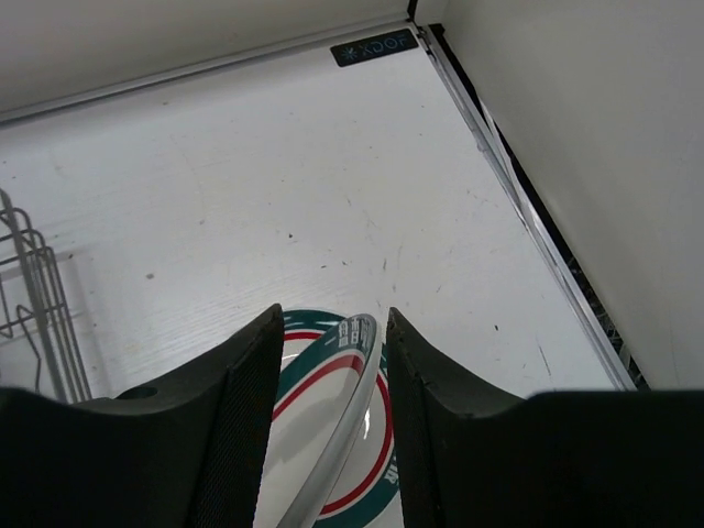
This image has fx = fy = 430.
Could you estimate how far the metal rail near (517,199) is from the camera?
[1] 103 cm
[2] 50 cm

[2] 50 cm

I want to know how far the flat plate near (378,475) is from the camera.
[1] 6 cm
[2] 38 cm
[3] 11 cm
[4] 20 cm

[2] 38 cm

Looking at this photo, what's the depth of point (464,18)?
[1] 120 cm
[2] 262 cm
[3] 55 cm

[3] 55 cm

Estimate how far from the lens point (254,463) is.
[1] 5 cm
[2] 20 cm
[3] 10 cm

[3] 10 cm

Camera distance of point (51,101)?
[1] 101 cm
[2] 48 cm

[2] 48 cm

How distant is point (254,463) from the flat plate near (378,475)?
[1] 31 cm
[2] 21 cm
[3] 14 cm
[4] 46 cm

[1] 31 cm

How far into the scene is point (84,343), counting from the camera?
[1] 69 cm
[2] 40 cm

[2] 40 cm

